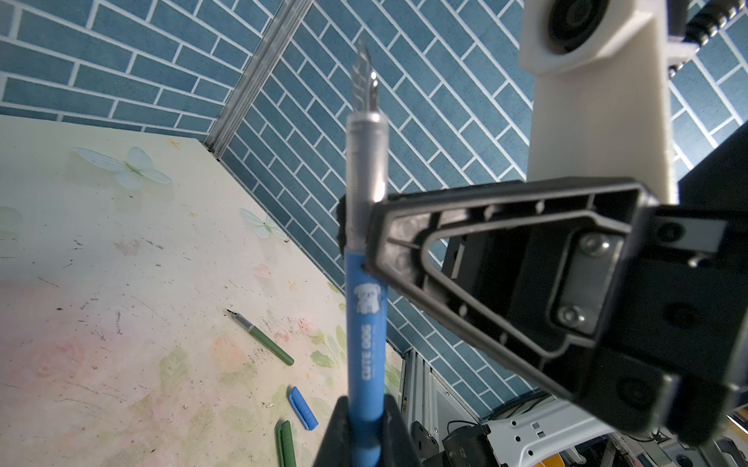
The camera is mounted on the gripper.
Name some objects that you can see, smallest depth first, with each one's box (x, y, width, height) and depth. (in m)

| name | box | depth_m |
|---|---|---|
| blue pen cap | [288, 387, 31, 43] | 0.367 |
| green fountain pen | [226, 309, 68, 57] | 0.389 |

